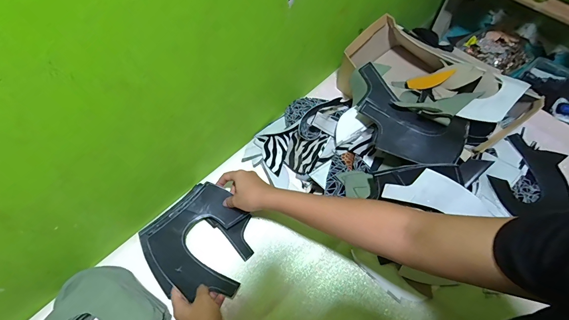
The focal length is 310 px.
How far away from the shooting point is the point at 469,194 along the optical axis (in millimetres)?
511

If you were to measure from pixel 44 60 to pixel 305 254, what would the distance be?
453 millimetres

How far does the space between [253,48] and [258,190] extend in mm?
231

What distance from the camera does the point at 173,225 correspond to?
530 millimetres

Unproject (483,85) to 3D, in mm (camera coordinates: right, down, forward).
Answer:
(402, -149, 618)

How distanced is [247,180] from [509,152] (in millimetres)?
542

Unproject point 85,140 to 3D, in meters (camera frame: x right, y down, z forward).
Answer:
(-0.241, -0.023, 0.372)

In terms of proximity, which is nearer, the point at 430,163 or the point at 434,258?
the point at 434,258

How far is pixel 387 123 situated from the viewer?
21.53 inches

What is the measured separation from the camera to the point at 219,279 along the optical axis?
19.49 inches

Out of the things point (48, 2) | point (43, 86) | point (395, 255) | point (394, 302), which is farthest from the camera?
point (394, 302)

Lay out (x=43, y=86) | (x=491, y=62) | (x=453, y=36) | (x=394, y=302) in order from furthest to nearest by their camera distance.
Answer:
(x=453, y=36)
(x=491, y=62)
(x=394, y=302)
(x=43, y=86)

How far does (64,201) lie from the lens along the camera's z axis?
1.348 ft

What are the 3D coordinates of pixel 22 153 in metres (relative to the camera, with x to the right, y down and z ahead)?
(-0.277, -0.007, 0.325)

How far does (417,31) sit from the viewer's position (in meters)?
0.762

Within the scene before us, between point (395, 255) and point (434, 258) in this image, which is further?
point (395, 255)

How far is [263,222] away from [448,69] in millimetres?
484

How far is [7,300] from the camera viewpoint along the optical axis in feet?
1.490

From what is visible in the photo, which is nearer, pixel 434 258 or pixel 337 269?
pixel 434 258

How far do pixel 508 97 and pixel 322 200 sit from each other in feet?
1.410

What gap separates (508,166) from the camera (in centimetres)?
61.5

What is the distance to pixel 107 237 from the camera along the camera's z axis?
53.0 cm

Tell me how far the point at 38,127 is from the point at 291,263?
40.9cm
